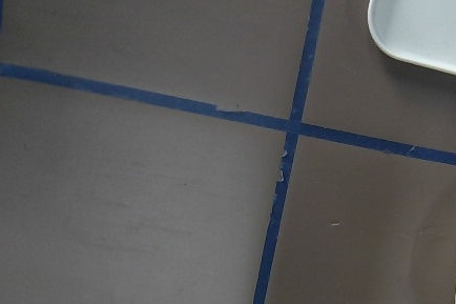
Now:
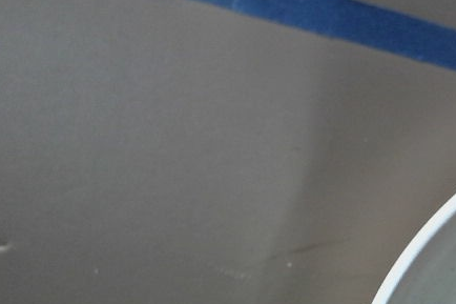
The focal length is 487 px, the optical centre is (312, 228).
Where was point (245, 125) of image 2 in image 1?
[409, 188]
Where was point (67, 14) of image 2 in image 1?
[364, 159]
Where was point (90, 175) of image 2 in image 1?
[365, 202]
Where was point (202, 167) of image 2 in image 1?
[396, 200]
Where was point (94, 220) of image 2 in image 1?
[364, 216]
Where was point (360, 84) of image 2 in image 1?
[445, 174]
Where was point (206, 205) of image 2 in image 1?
[396, 212]
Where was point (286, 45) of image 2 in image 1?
[422, 164]
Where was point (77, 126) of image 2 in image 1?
[363, 189]
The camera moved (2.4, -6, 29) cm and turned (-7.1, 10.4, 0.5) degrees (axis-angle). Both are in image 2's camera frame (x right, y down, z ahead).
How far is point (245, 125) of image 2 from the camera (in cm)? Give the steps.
Match in image 1: (409, 188)
Lens distortion: small
Without the rotation = (409, 188) rotated by (7.1, -10.4, -0.5) degrees = (320, 127)
Shift in x = 320 − 245 = 75 px
Pixels from centre = 320 − 312 = 8 px
Depth = (focal length × move right − pixels from centre × move ahead) / shift = (487 × 2.4 − 8 × 29) / 75 = (1168.8 − 232) / 75 = 936.8 / 75 = 12.5 cm
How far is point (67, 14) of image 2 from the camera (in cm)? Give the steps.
Match in image 1: (364, 159)
Lens distortion: small
Without the rotation = (364, 159) rotated by (7.1, -10.4, -0.5) degrees = (275, 96)
Shift in x = 275 − 67 = 208 px
Pixels from centre = 275 − 312 = -37 px
Depth = (focal length × move right − pixels from centre × move ahead) / shift = (487 × 2.4 − (-37) × 29) / 208 = (1168.8 − (-1073)) / 208 = 2241.8 / 208 = 10.8 cm
